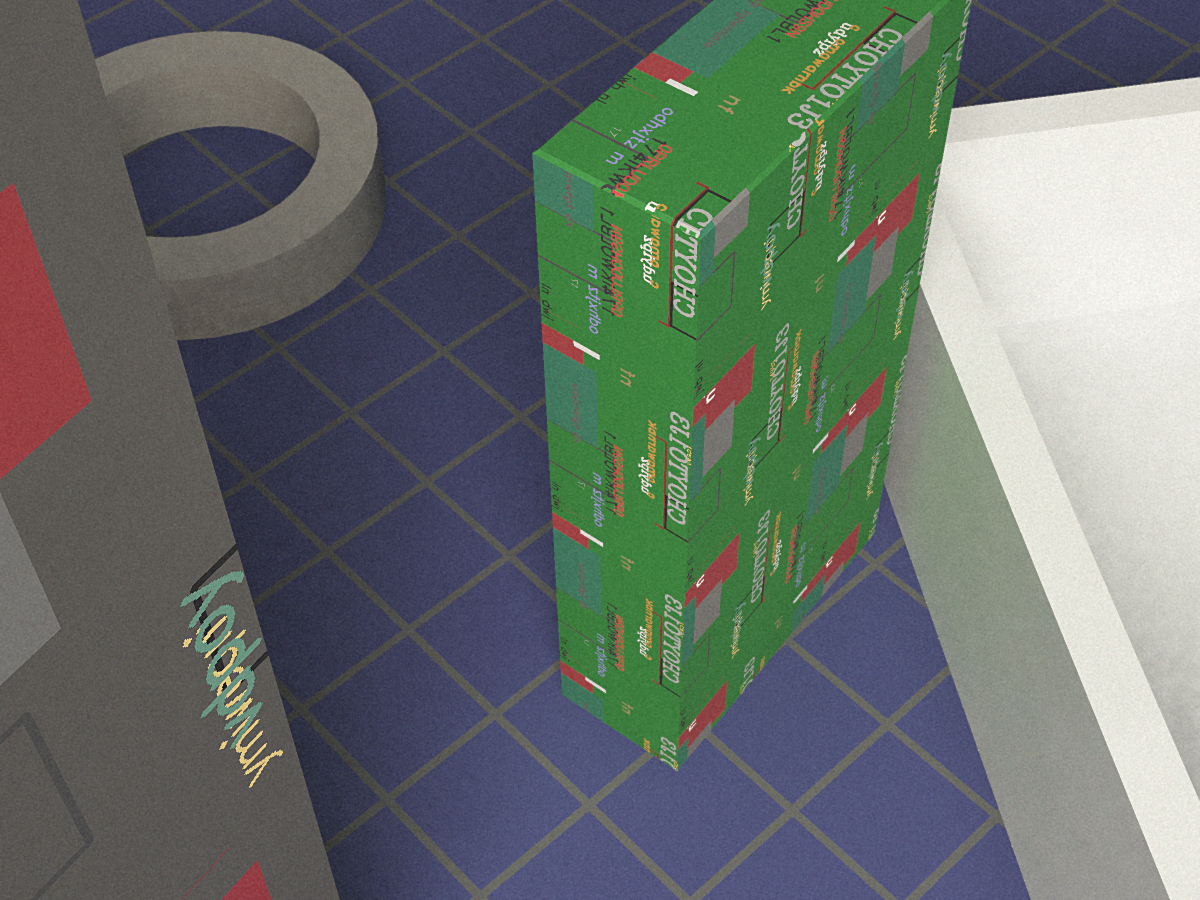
What depth would a depth sensor at the camera report for the box near column 730, row 337? Use a full sentence. Answer: The box near column 730, row 337 sits 31.1 centimetres from the camera.
Give me the depth of the point at column 953, row 550. Use a full sentence. Answer: The z-distance from the camera to the point at column 953, row 550 is 41.5 centimetres.
Estimate how far from the lens the point at column 1020, row 392 is. Use a full sentence. Answer: In camera coordinates, the point at column 1020, row 392 has a depth of 39.0 centimetres.
Quick one: depth of the point at column 1061, row 138? Use a full sentence. Answer: The depth of the point at column 1061, row 138 is 44.8 centimetres.
is the point at column 1096, row 533 closer than 30 centimetres to the camera
(Y/N) Answer: N
How far away from the viewer does the point at column 95, row 309 sit? Use a full sentence. Answer: The point at column 95, row 309 appears at a camera distance of 17.6 centimetres.
